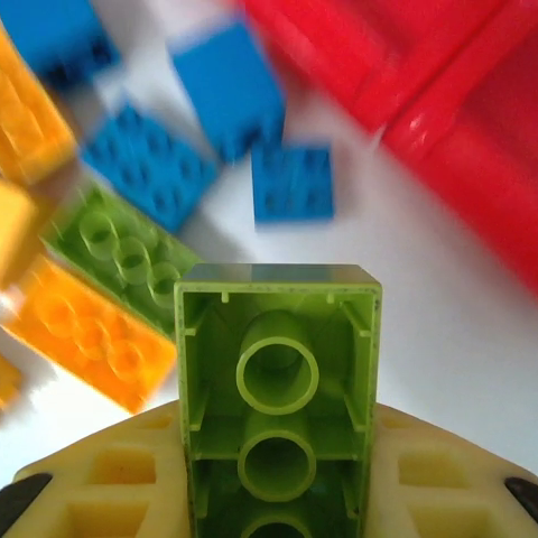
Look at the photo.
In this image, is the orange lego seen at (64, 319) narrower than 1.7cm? no
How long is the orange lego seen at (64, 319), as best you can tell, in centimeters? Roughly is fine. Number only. 6
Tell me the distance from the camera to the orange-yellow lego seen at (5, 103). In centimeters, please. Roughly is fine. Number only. 17
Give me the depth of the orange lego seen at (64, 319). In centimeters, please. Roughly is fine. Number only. 17
